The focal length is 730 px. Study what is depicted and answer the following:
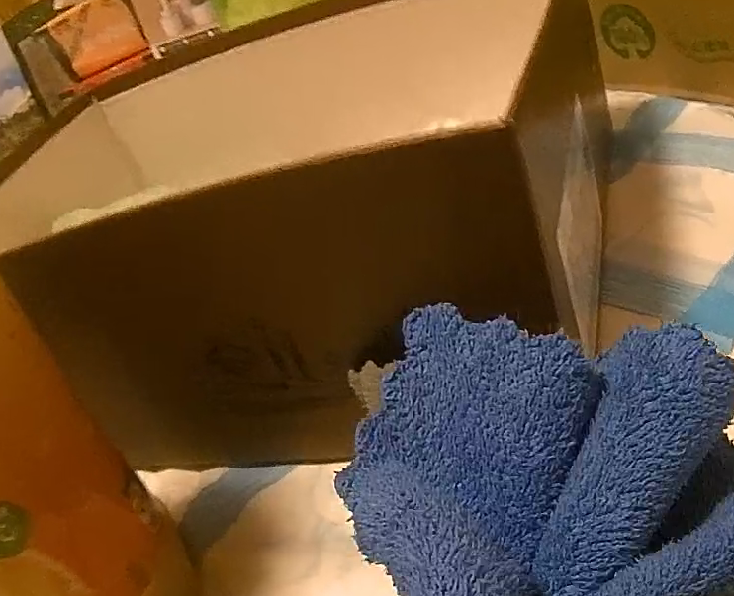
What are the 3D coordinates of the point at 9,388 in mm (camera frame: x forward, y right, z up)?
(193, -104, -21)

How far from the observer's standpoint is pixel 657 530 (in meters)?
0.11

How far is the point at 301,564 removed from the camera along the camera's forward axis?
0.24m

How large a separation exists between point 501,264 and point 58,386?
140 millimetres

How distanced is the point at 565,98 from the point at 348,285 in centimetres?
10.7

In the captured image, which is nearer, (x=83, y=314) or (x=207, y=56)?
(x=83, y=314)

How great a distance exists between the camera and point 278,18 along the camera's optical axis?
42.6cm

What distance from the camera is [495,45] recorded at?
15.68 inches

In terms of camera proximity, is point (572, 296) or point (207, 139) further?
point (207, 139)

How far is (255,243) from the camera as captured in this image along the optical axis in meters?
0.21

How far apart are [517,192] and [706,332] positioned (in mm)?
122

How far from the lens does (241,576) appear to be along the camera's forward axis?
0.813ft

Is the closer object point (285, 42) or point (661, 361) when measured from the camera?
point (661, 361)

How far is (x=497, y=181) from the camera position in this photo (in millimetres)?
182

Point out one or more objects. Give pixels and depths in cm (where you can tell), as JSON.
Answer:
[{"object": "bunched blue fluffy towel", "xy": [544, 490], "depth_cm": 11.5}, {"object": "small grey scrap", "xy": [366, 383]}]

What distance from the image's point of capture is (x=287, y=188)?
19.8cm

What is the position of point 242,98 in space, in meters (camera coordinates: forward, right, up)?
(0.466, -0.084, 0.130)

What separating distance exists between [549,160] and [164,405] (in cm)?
17.2
